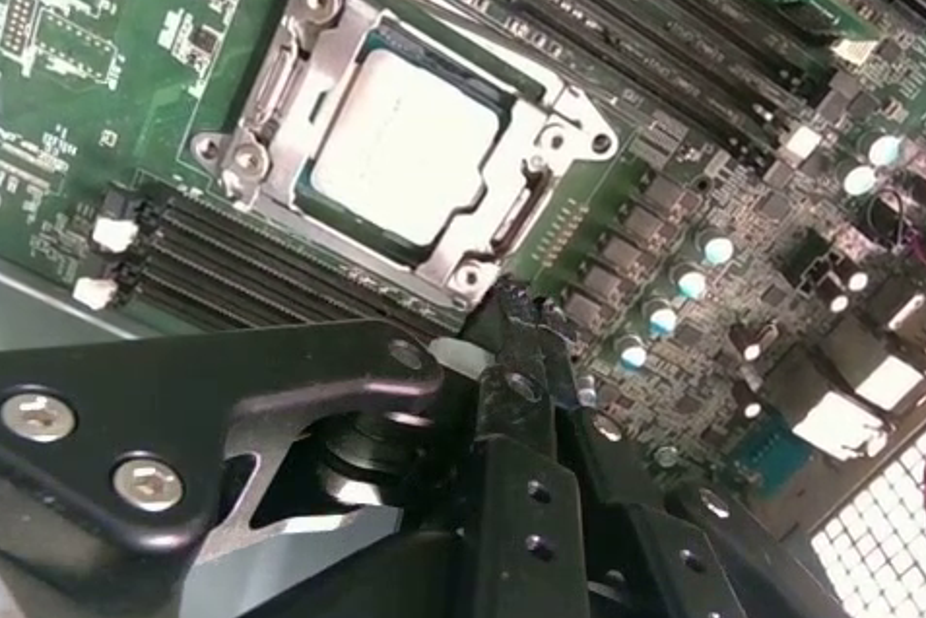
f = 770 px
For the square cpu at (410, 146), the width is 4.3 cm.
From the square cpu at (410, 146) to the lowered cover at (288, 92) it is 3.5 cm.
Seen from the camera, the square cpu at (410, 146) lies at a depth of 20.5 cm.
